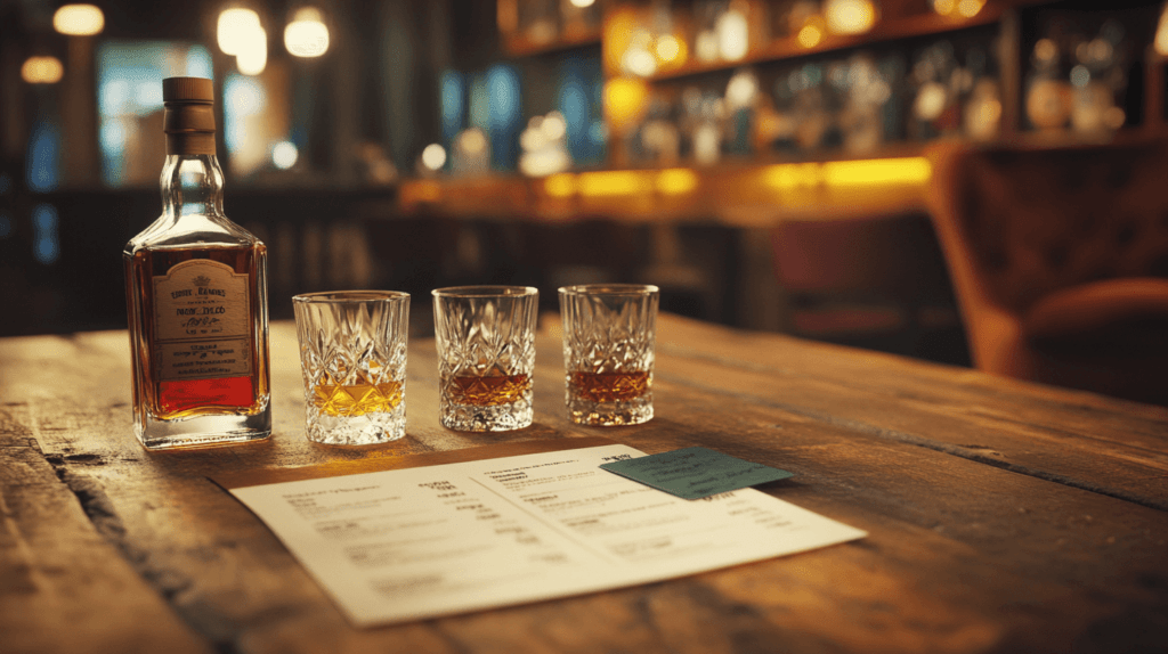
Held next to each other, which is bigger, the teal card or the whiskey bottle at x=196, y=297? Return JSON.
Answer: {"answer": "whiskey bottle"}
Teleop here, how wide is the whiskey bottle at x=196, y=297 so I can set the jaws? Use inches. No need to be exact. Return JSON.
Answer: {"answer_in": 4}
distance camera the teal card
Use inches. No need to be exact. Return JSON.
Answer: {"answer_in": 35}
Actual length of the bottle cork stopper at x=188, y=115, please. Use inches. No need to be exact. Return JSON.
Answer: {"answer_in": 2}
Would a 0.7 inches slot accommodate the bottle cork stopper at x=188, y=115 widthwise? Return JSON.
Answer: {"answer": false}
